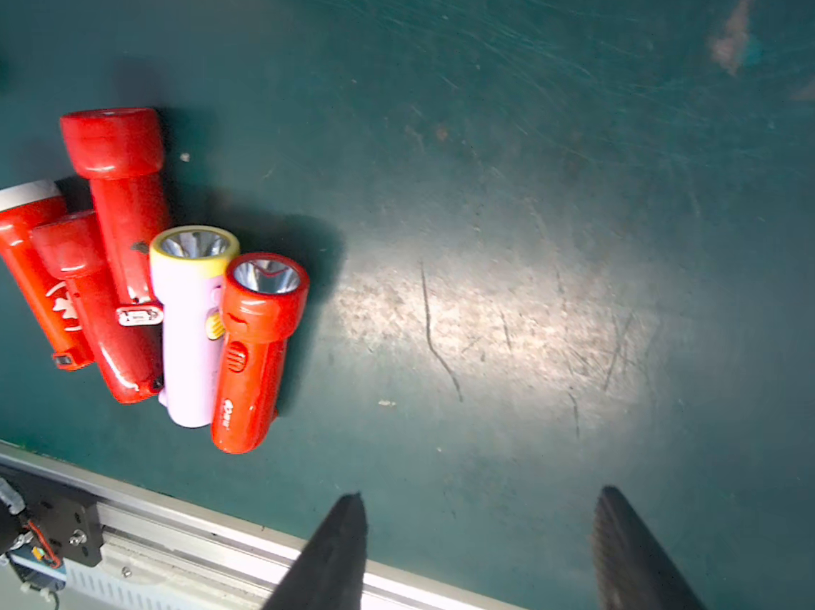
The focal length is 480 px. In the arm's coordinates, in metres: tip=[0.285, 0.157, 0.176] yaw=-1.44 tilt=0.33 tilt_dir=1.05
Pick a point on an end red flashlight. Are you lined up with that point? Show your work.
End red flashlight: pixel (116, 150)
Going straight down, the gripper lands at: (559, 277)
Error right in the picture ~ -0.238 m
Error up in the picture ~ 0.060 m
Picture right, in the arm's axes = (cos(yaw), sin(yaw)) = (cos(-1.44), sin(-1.44)) = (0.130, -0.991)
Picture up, in the arm's axes = (-sin(yaw), cos(yaw)) = (0.991, 0.130)
Move = error right * picture right + error up * picture up = -0.238 * (0.130, -0.991) + 0.060 * (0.991, 0.130) = (0.029, 0.244) m
New position = tip + move = (0.285, 0.157) + (0.029, 0.244) = (0.314, 0.401) m
Length of the move = sqrt(0.029**2 + 0.244**2) = 0.246 m
Lined up (within 0.02 m)? 0.246 >= 0.02, so no
